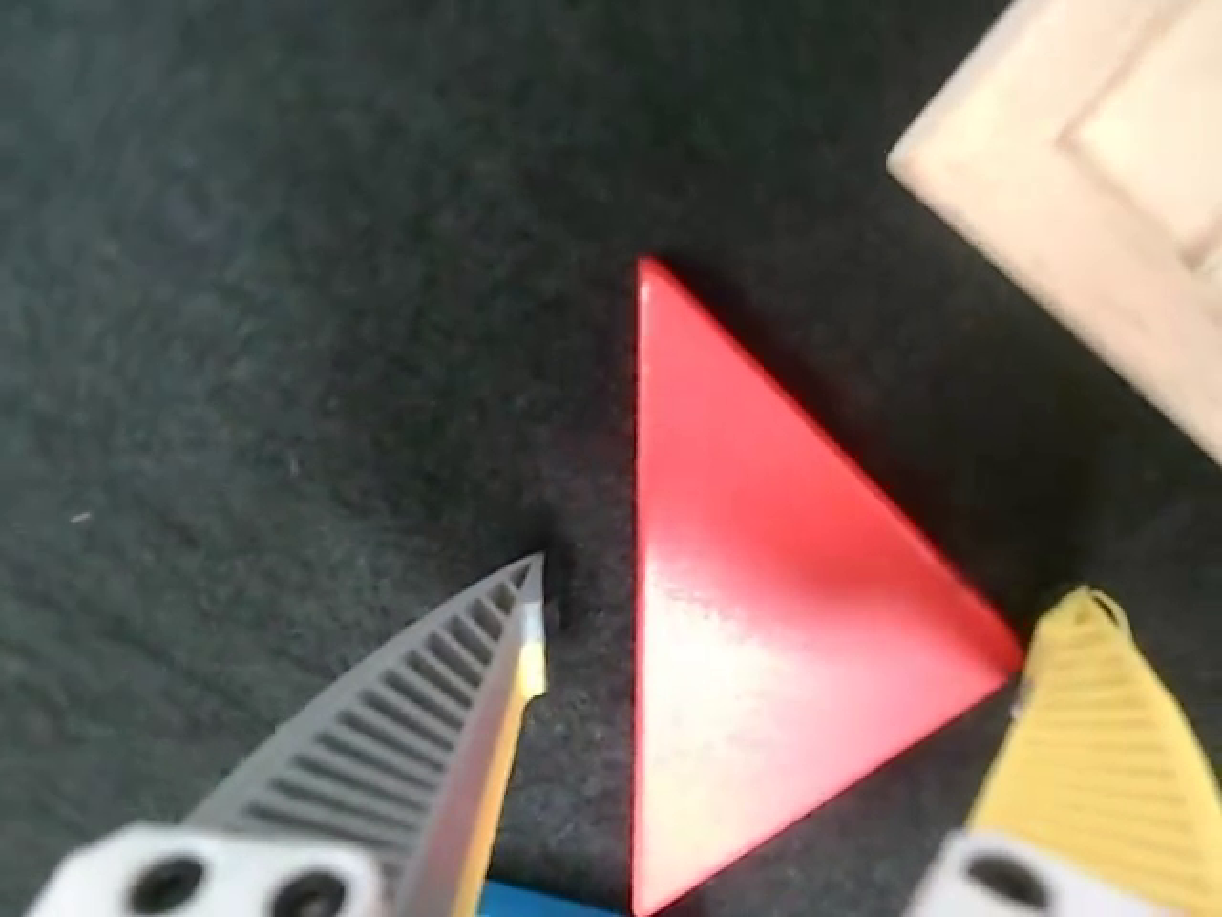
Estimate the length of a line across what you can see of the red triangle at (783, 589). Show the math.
Real span ≈ 3.9 cm
Endpoints: (636, 588), (974, 592)
Span in the image = √((974 - 636)² + (592 - 588)²) = 338 px
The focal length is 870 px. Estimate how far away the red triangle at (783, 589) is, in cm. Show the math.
Distance = focal length · real span / span in the image = 870 · 3.9 / 338 = 10.0 cm
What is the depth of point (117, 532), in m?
0.10
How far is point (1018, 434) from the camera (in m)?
0.10
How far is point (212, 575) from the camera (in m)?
0.11
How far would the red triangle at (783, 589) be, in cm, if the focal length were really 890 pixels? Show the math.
Distance = focal length · real span / span in the image = 890 · 3.9 / 338 = 10.3 cm
